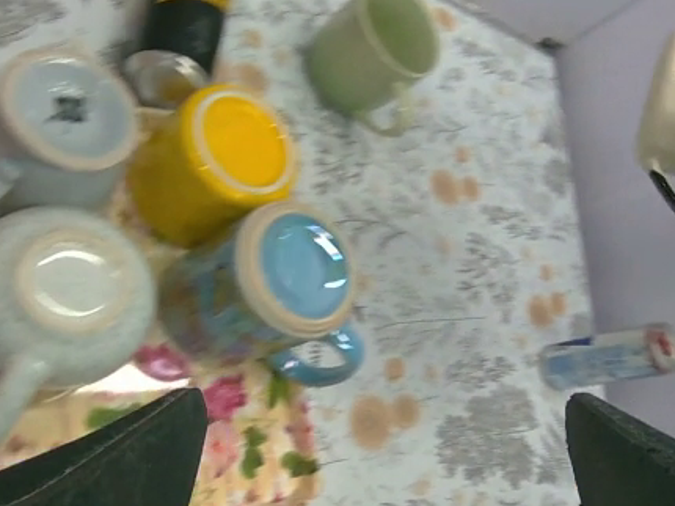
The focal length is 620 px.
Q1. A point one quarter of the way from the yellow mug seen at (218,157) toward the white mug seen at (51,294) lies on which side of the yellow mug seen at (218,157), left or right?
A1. left

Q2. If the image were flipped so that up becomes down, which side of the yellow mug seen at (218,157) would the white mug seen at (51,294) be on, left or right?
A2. left

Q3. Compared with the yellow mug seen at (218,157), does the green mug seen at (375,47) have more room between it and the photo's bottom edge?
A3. yes

